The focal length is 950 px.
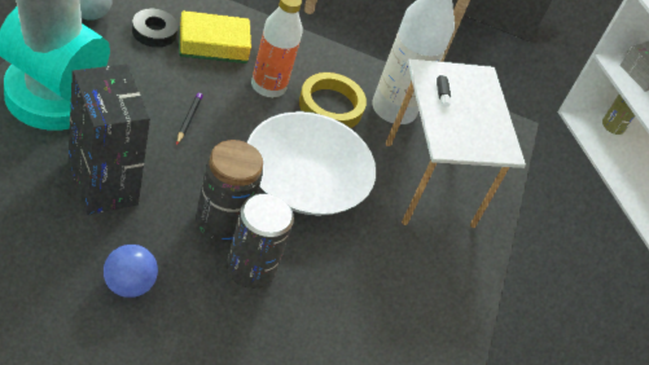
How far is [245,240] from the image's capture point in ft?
3.845

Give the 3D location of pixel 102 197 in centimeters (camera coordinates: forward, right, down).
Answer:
(124.3, -28.4, 1.9)

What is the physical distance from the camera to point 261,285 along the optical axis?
123.8 cm

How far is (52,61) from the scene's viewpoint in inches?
49.20

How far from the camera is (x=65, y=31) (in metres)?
1.230

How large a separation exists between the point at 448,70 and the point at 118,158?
1.577 feet

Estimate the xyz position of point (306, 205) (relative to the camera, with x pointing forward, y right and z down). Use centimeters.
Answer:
(134.6, -2.5, 3.2)

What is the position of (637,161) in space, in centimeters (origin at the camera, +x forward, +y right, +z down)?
(250.9, 84.5, -5.7)

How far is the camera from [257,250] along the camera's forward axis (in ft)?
3.857

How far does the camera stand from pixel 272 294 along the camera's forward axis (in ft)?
4.082

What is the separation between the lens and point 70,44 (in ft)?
4.100

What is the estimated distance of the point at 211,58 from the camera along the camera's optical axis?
1493 millimetres

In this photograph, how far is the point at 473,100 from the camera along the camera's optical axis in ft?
4.356

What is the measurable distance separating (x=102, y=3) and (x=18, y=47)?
0.222m
